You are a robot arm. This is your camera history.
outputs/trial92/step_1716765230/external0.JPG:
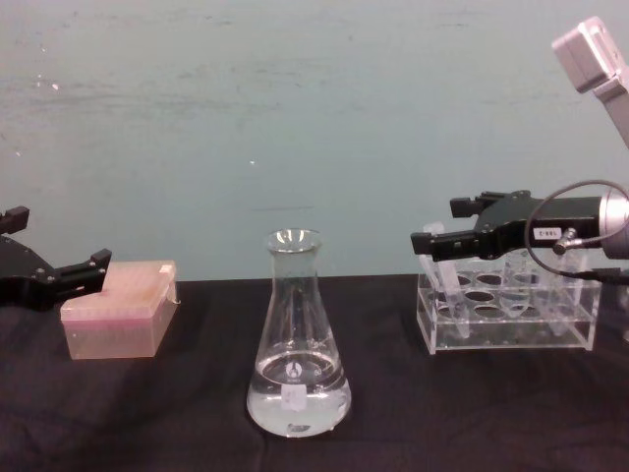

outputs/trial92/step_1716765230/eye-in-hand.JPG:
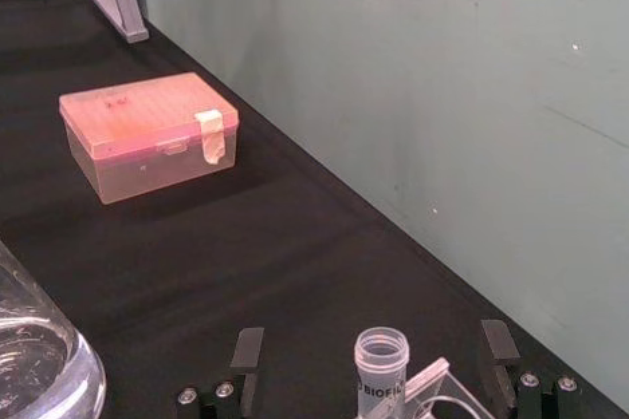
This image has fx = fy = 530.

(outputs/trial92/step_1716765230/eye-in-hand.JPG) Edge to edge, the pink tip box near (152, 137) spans 0.133m.
